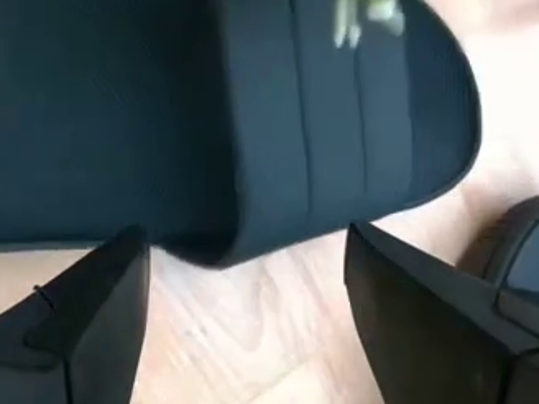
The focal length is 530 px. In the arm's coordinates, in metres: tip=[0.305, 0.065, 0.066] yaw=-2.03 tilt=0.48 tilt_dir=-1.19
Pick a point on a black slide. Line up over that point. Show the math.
Black slide: pixel (30, 96)
Going straight down, the gripper lands at: (161, 209)
Gap right in the picture ~ -0.040 m
Gap up in the picture ~ 0.035 m
Picture right, in the arm's axes = (cos(yaw), sin(yaw)) = (cos(-2.03), sin(-2.03)) = (-0.443, -0.896)
Picture up, in the arm's axes = (-sin(yaw), cos(yaw)) = (0.896, -0.443)
Move = gap right * picture right + gap up * picture up = -0.040 * (-0.443, -0.896) + 0.035 * (0.896, -0.443) = (0.049, 0.020) m
Target = tip + move = (0.305, 0.065) + (0.049, 0.020) = (0.354, 0.085) m
Distance to move = sqrt(0.049**2 + 0.020**2) = 0.053 m
Lined up before moving (within 0.02 m)? 0.053 >= 0.02, so no
